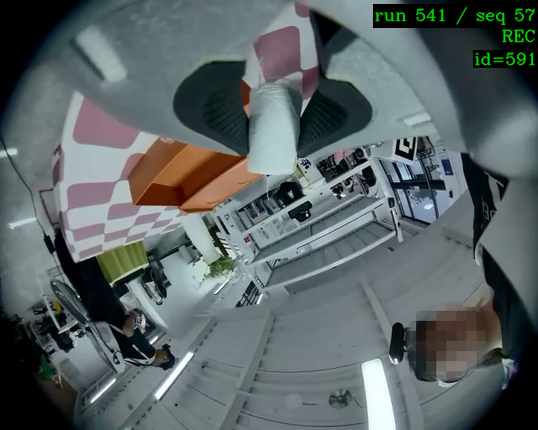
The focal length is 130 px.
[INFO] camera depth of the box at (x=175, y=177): 0.8 feet
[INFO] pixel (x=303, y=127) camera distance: 0.3 feet
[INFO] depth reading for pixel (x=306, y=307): 7.2 feet
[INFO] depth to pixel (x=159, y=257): 10.7 feet
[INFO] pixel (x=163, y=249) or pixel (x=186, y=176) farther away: pixel (x=163, y=249)
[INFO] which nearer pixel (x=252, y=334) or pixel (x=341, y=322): pixel (x=341, y=322)
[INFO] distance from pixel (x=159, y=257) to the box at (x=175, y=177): 15.6 feet
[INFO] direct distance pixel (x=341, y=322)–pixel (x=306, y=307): 2.7 feet
